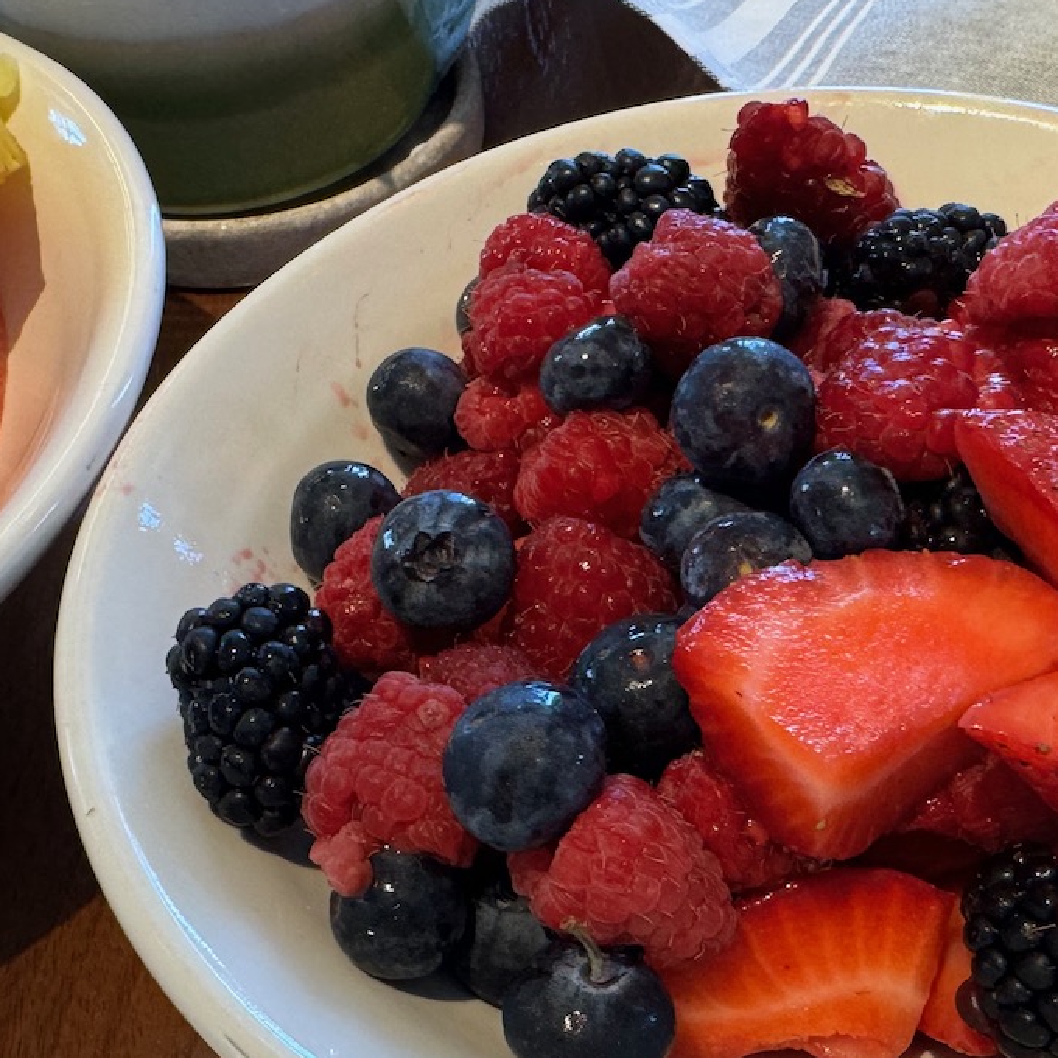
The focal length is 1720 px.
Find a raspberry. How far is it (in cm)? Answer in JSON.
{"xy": [632, 878], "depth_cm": 16.0}
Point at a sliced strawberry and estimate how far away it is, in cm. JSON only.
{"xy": [862, 682], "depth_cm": 16.7}
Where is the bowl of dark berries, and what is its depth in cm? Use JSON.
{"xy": [851, 686], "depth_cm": 16.7}
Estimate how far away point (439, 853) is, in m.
0.170
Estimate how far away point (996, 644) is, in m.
0.172
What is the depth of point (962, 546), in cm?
18.4
